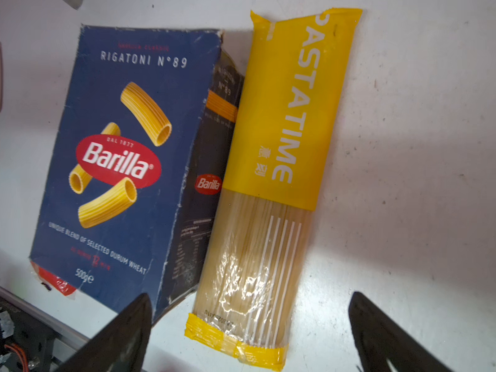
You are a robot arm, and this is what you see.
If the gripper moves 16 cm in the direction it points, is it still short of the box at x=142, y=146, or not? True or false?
False.
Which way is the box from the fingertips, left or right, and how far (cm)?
7.7 cm to the left.
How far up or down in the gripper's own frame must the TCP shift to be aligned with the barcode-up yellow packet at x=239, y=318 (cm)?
7.6 cm down.
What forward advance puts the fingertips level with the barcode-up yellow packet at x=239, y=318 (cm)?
Around 4.2 cm.
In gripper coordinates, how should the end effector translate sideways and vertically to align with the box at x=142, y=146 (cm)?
7.7 cm to the left and 4.1 cm up.
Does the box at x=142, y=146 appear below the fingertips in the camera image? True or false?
False.
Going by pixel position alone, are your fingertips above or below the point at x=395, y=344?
Above.
